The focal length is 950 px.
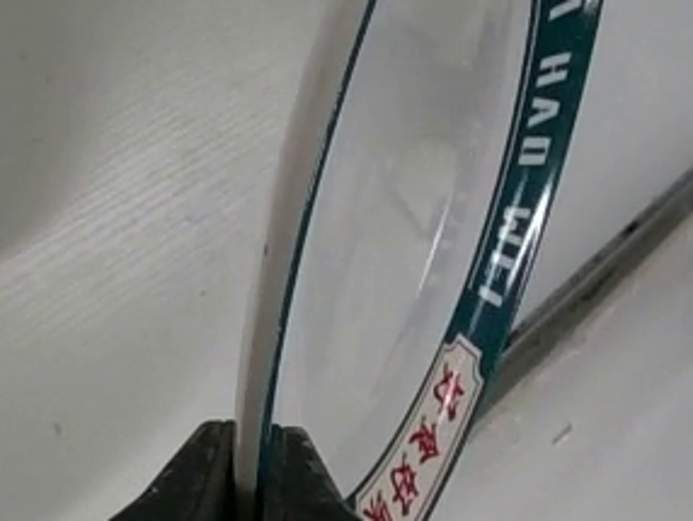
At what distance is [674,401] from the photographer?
2.062ft

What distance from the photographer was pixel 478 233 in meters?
0.236

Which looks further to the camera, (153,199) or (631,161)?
(631,161)

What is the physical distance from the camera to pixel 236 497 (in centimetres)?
12.5

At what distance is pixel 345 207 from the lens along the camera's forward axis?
179 mm

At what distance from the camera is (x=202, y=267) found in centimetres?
33.8

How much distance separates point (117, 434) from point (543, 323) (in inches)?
10.12

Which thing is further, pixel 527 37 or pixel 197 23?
pixel 197 23

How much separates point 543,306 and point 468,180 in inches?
11.39

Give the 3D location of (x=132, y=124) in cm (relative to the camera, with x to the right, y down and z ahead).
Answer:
(-6.9, -4.3, 30.5)

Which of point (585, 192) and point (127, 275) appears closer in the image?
point (127, 275)

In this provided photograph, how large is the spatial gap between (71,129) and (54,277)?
0.153ft

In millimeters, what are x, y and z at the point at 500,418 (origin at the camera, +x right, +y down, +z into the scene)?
(79, 82, 491)

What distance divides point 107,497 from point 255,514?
23.1 centimetres

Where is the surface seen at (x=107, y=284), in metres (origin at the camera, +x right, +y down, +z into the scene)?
(-0.080, 0.008, 0.312)

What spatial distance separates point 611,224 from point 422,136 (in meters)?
0.351

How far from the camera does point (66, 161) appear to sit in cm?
29.2

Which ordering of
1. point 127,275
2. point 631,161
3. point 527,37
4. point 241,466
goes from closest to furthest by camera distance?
point 241,466
point 527,37
point 127,275
point 631,161

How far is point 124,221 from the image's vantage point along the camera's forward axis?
311 mm

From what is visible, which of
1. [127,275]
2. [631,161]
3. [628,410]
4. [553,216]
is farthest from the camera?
[628,410]

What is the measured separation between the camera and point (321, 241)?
0.577ft

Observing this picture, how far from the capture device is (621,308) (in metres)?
0.549

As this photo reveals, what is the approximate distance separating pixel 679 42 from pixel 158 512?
49.3cm
